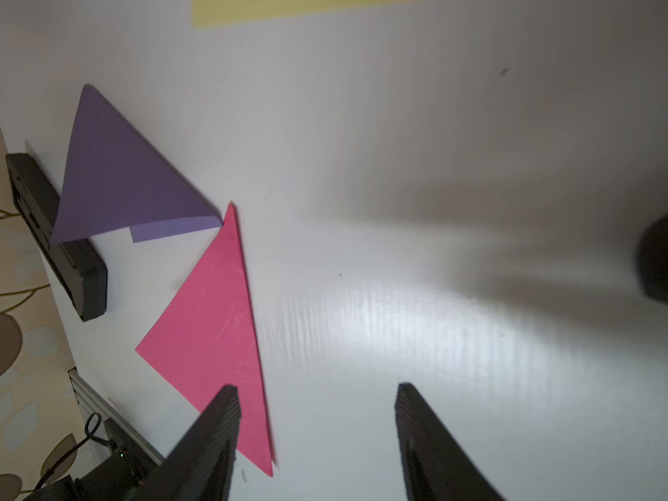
**In the camera's view, which way, right or left, should the triangle at (x=198, y=347) be pushed to move it toward the gripper?
A) right B) left**
A) right

**Is the right half of the image free of the triangle at (x=198, y=347)?
A) no B) yes**
B) yes

**A vertical line starts at the photo's centre and slides sideways. To cross the paper at (x=221, y=7) before reaching a side edge, which way should it slide, left or right?
A) right B) left**
B) left

